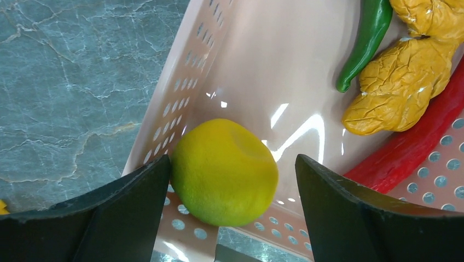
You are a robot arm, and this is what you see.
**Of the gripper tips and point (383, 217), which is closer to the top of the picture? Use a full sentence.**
The gripper tips are closer to the top edge than point (383, 217).

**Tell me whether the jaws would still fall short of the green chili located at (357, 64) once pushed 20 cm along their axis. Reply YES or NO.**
NO

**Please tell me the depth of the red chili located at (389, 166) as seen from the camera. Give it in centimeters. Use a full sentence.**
The range from the camera to the red chili located at (389, 166) is 18.3 cm.

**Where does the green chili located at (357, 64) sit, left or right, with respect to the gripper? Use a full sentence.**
To line up with the green chili located at (357, 64), the gripper must shift right.

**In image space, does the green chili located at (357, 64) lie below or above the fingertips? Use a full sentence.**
In the photo, the green chili located at (357, 64) is above the fingertips.

